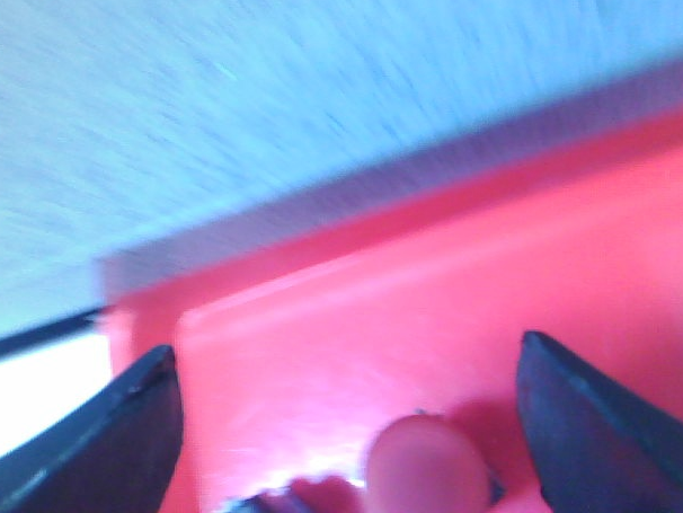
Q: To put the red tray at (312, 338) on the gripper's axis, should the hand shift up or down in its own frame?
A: down
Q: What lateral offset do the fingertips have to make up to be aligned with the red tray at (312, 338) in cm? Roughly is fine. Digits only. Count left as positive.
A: +2
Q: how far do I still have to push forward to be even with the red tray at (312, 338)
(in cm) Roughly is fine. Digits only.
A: 13
